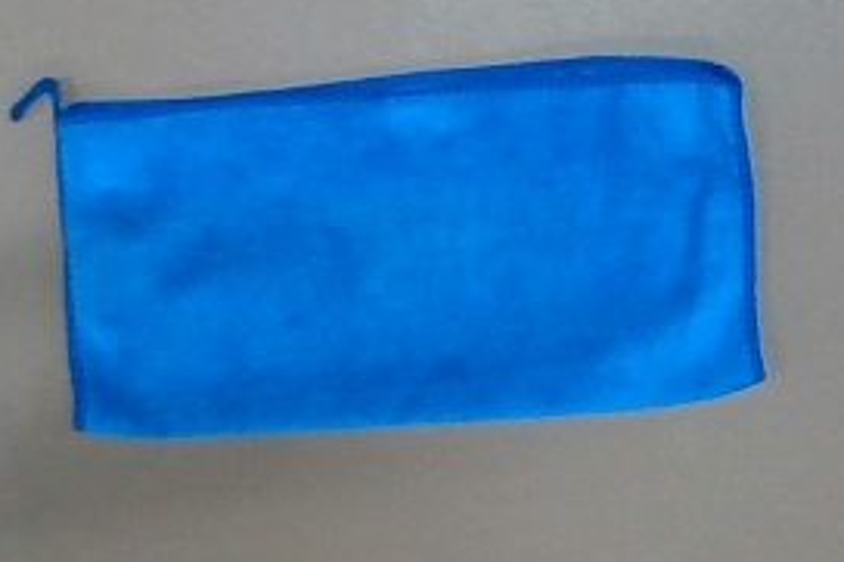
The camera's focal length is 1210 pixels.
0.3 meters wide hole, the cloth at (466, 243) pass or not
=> yes
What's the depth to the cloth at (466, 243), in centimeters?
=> I'd say 52.0 centimeters.
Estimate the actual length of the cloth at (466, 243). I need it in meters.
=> About 0.296 meters, I think.
